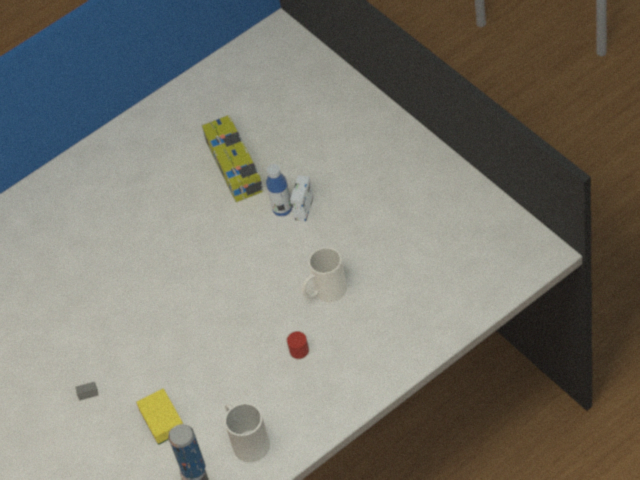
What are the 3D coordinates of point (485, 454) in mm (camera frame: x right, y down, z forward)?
(415, 537, 4413)

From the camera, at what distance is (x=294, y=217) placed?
409.8cm

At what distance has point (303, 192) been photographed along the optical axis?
4.051m

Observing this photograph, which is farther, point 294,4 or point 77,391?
point 294,4

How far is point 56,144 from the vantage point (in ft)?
14.095

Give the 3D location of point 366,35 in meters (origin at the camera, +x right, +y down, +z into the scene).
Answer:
(0.111, -0.487, 4.195)

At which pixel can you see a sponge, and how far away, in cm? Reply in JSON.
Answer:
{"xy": [159, 414], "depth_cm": 378.5}

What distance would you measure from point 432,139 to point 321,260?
0.470m

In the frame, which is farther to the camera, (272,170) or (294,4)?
(294,4)

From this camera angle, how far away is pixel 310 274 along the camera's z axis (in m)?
4.008

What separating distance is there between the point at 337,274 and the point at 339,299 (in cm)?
8.9

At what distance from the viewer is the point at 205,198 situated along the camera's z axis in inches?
164.70

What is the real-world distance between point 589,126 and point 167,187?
4.584 ft

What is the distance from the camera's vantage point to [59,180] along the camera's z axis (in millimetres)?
4276

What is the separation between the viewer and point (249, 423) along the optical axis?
3.749 metres

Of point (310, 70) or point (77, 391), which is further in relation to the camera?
point (310, 70)

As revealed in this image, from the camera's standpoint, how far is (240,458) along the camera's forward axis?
3.728m

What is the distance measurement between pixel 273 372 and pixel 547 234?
700 millimetres

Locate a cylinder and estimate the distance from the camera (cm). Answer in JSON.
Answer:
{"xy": [297, 345], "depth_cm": 383.9}
